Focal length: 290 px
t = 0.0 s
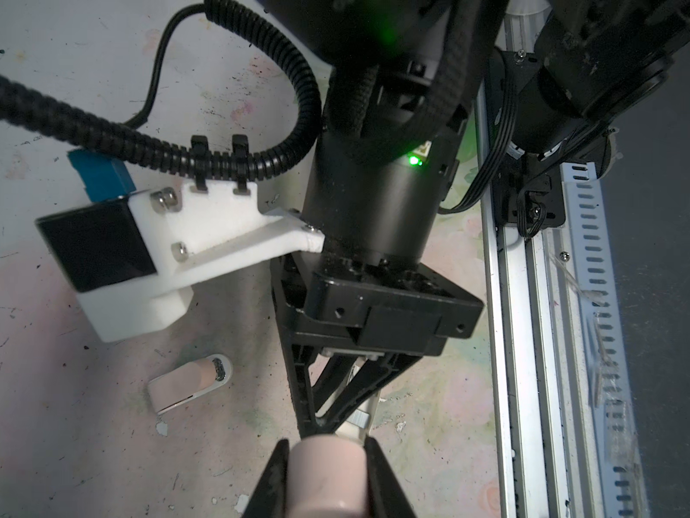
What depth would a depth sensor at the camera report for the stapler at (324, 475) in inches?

Approximately 2.7in

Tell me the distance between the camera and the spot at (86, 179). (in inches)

Approximately 3.6in

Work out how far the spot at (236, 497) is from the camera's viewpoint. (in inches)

Approximately 9.0in

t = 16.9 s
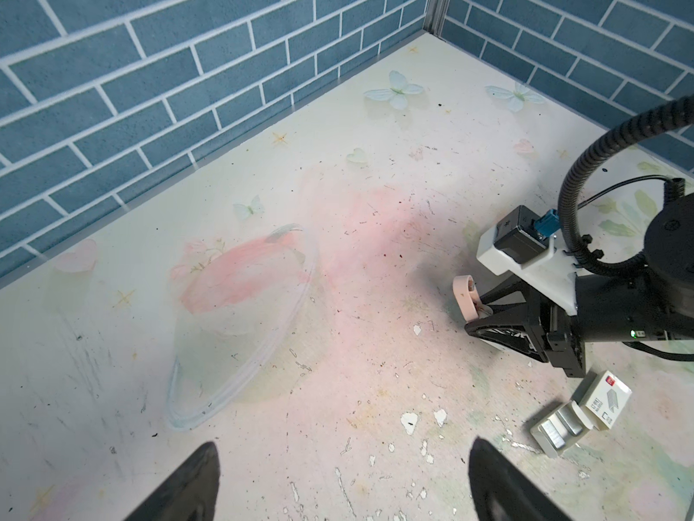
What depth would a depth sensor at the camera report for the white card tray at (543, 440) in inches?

Approximately 11.3in

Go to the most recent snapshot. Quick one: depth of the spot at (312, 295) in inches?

Approximately 14.7in

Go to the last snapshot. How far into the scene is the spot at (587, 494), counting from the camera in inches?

Approximately 11.1in

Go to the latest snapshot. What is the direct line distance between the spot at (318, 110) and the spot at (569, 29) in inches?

Approximately 19.0in

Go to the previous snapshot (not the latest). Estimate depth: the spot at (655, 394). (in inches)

Approximately 11.5in

